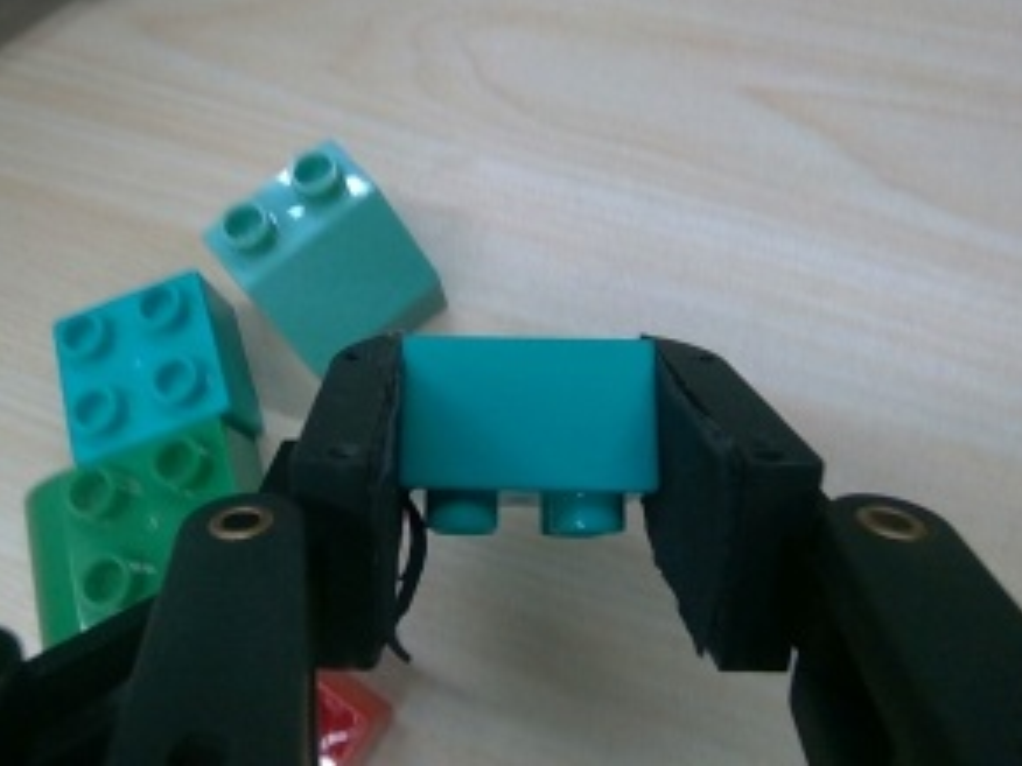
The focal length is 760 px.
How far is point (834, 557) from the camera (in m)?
0.065
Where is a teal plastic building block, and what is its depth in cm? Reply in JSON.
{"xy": [523, 414], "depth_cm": 9.0}
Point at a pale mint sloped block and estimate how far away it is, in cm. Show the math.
Pixel: (323, 253)
Edge pixels: (263, 314), (394, 214)
Apparent size = sqrt((394 - 263)^2 + (314 - 214)^2) = 165 px
Real size: about 3.1 cm
Depth = focal length * real size / apparent size = 760 * 3.1 / 165 = 14.3 cm
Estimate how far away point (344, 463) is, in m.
0.071
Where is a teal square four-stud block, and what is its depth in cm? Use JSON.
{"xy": [152, 362], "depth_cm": 14.6}
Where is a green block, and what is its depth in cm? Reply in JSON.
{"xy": [117, 540], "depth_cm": 13.4}
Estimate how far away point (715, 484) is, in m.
0.074
